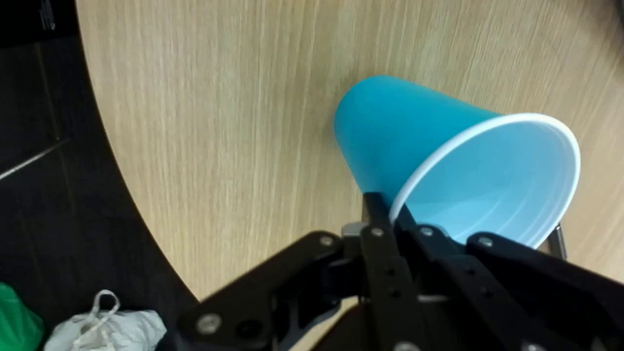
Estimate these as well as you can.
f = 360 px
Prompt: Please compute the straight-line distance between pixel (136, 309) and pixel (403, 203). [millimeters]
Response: I'd say 1482 millimeters.

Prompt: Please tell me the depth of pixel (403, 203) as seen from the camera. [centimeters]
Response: Approximately 15.0 centimeters.

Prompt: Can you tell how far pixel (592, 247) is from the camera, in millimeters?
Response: The depth is 320 millimeters.

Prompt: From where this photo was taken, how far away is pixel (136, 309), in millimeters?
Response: It's 1361 millimeters away.

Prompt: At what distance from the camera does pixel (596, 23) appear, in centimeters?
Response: 24.0 centimeters, roughly.

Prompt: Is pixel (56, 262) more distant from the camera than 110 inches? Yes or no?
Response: no

